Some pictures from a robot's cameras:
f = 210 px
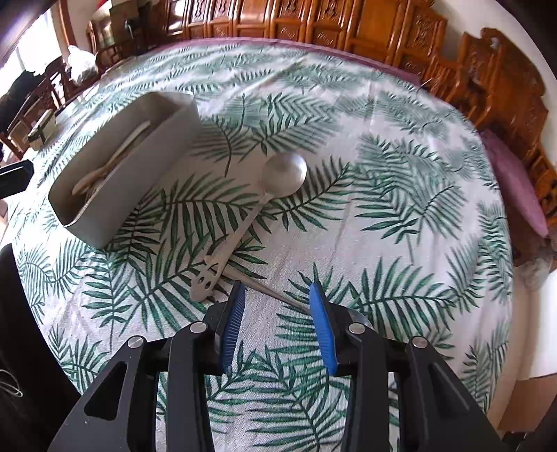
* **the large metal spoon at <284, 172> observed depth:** 8.2 inches
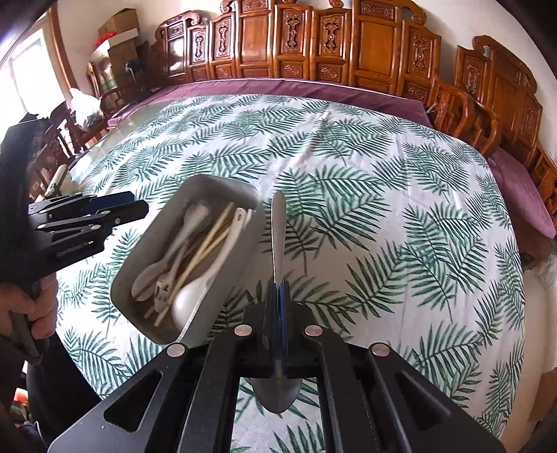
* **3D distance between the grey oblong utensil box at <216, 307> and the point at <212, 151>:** 12.6 inches
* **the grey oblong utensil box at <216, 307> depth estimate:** 8.3 inches
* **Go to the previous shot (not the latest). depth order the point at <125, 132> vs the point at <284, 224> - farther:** the point at <125, 132>
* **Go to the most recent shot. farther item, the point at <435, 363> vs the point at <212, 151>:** the point at <212, 151>
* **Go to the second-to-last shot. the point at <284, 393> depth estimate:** 5.0 inches
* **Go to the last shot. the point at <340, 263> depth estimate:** 9.8 inches
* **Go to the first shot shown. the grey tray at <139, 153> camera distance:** 6.5 inches
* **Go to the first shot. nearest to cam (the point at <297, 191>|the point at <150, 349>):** the point at <150, 349>
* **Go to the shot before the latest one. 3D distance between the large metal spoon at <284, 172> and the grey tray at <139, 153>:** 5.8 inches
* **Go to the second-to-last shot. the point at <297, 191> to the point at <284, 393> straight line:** 7.0 inches
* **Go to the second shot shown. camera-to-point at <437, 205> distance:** 11.3 inches
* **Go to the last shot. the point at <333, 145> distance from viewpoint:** 15.1 inches
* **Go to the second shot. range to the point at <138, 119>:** 24.9 inches
